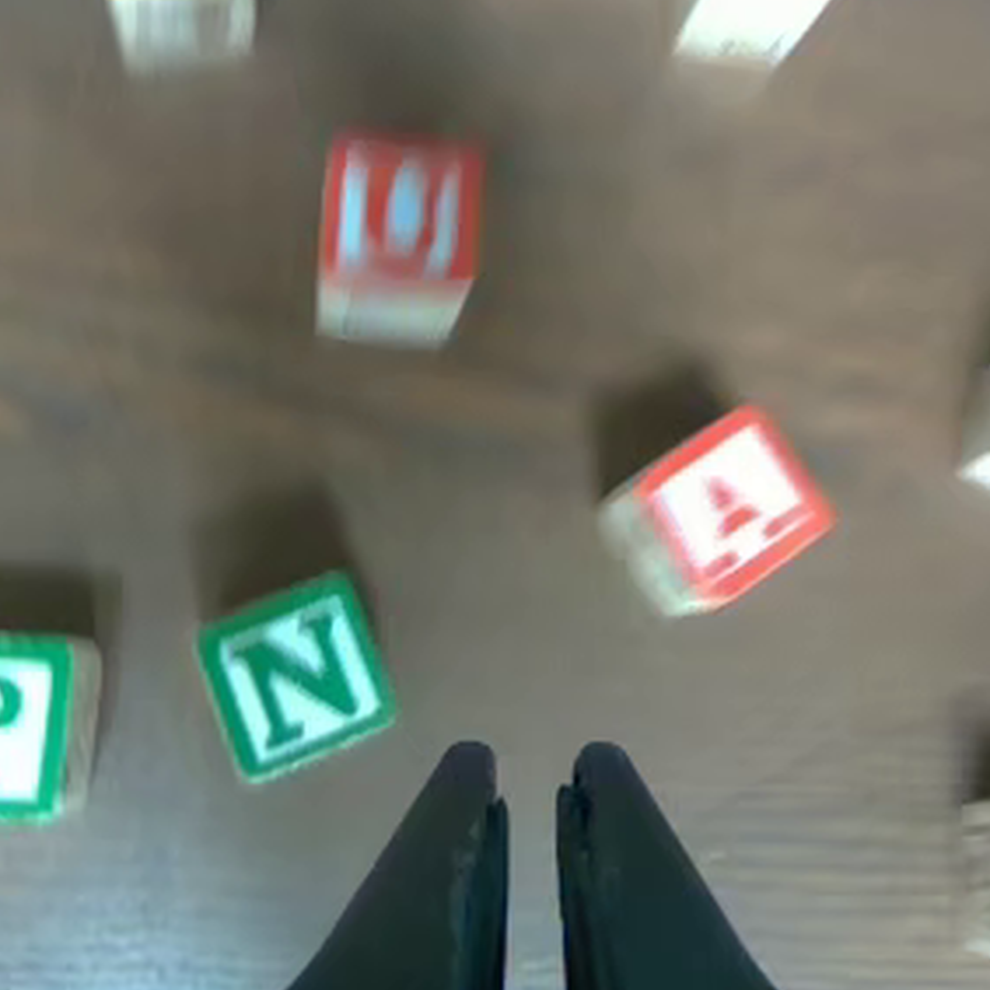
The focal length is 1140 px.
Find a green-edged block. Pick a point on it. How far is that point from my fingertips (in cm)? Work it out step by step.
Where the fingertips would meet: pixel (509, 810), depth ≈ 9.5 cm
Green-edged block: pixel (292, 662), depth ≈ 20.4 cm
Ahead = object depth − fingertip depth = 20.4 − 9.5 = 10.9 cm
Right of the fingertips ≈ -4.0 cm
Down from the fingertips ≈ 1.2 cm
Straight-line distance = √(ahead² + right² + down²) = √(10.9² + (-4.0)² + 1.2²) = 11.7 cm
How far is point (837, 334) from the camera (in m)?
0.275
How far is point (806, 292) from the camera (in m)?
0.276
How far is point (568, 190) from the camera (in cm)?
27.1
